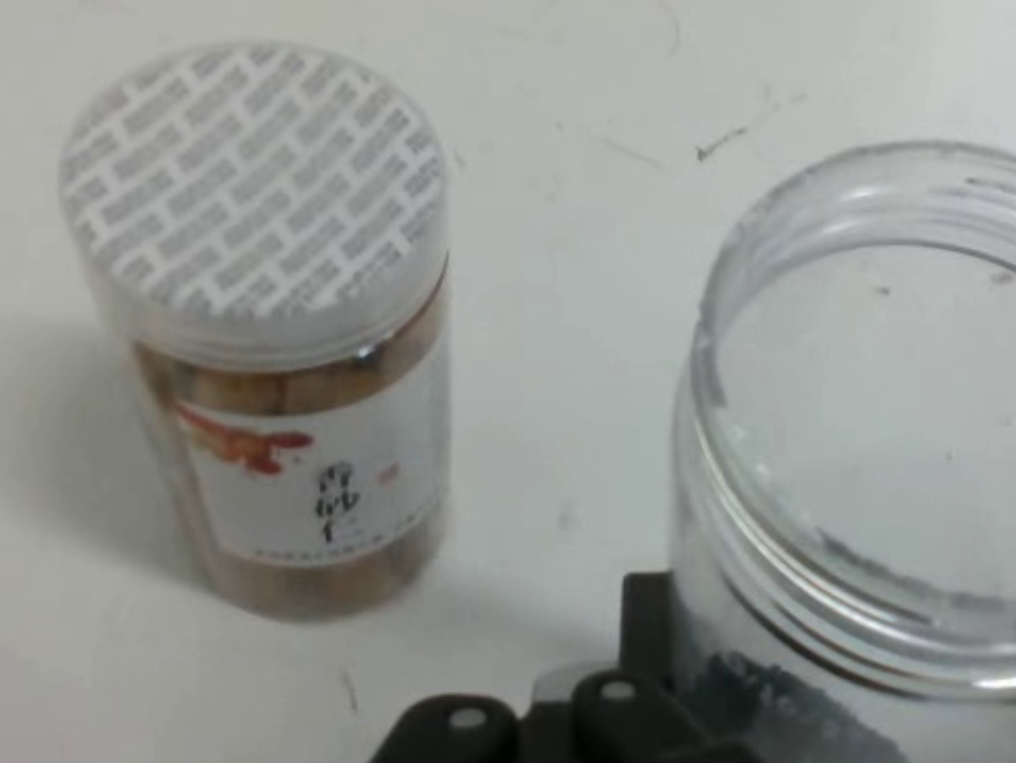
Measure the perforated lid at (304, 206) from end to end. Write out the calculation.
Physical size: about 6.1 cm
Edges: (63, 206), (443, 206)
Size in the image = 443 - 63 = 380 px
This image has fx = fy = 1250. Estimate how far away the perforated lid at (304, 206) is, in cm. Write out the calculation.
Distance from the camera = focal length * physical size / size in the image = 1250 * 6.1 / 380 = 20.1 cm
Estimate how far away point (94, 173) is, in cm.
21.2
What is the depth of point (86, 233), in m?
0.206
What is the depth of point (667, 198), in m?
0.389
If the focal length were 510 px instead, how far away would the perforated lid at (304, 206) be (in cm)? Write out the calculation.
Distance from the camera = focal length * physical size / size in the image = 510 * 6.1 / 380 = 8.2 cm
